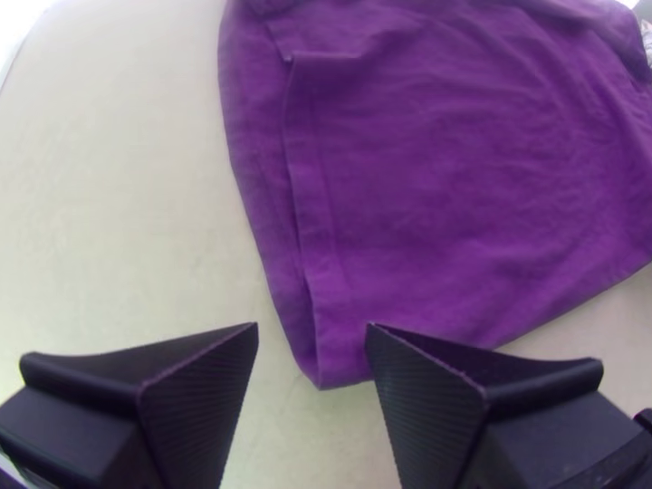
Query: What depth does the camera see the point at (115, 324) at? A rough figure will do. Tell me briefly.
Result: Roughly 0.13 meters from the viewpoint.
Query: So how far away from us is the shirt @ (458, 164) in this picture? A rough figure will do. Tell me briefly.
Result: Roughly 0.16 meters.
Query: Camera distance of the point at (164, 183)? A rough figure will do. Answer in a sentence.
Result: The point at (164, 183) sits about 0.15 meters away.
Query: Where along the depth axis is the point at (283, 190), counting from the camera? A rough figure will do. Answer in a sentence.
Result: The depth is 0.15 meters.
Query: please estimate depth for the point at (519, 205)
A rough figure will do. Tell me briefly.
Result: Close to 0.16 meters.
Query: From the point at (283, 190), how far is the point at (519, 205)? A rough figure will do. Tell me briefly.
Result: Somewhere around 0.13 meters.
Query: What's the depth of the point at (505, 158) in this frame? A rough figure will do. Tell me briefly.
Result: Somewhere near 0.16 meters.
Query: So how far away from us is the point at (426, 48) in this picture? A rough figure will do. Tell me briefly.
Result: Depth: 0.18 meters.
